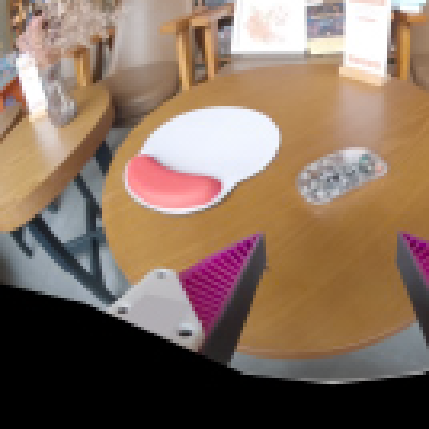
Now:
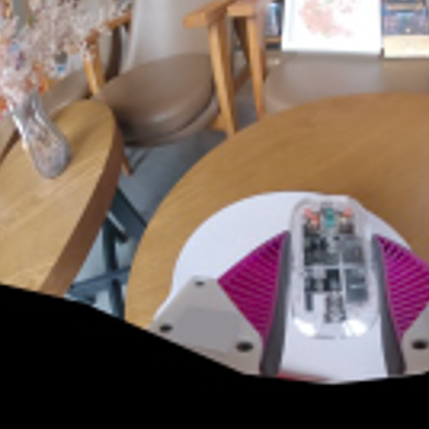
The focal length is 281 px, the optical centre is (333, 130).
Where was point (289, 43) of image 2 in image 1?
[237, 48]
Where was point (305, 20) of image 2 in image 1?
[249, 31]
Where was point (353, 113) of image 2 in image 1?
[263, 75]
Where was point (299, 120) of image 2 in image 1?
[229, 80]
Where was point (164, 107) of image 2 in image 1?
[142, 93]
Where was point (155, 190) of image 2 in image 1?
hidden
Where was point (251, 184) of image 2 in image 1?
[194, 107]
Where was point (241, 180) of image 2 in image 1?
[189, 106]
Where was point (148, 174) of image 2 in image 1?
hidden
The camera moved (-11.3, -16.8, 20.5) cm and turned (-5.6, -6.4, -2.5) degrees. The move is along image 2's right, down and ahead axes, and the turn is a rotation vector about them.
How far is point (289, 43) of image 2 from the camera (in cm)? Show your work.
In image 1: (237, 48)
Lens distortion: too large to triangulate
Depth by eye ≈ 82.2 cm
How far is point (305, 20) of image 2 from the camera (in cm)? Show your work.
In image 1: (249, 31)
Lens distortion: too large to triangulate
Depth by eye ≈ 82.0 cm
